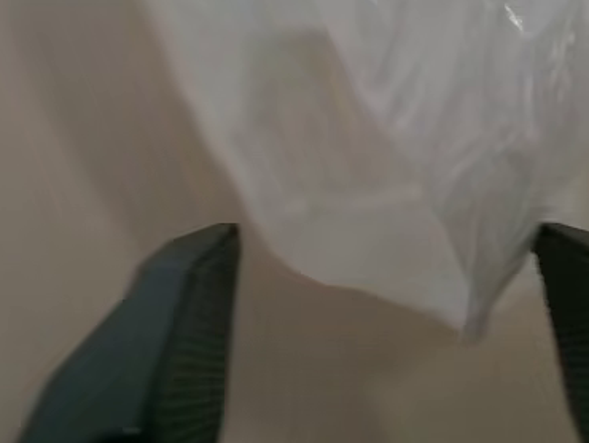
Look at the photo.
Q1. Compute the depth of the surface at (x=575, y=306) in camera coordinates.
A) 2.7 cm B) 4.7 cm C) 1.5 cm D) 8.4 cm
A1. D

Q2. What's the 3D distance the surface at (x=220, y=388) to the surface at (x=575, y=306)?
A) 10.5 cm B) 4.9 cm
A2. B

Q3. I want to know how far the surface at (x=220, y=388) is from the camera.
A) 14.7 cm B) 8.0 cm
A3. B

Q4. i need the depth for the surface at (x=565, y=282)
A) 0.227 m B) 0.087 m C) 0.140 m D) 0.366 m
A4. B

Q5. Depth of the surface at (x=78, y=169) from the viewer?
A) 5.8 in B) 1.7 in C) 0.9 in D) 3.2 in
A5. A

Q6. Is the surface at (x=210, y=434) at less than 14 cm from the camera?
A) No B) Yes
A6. B

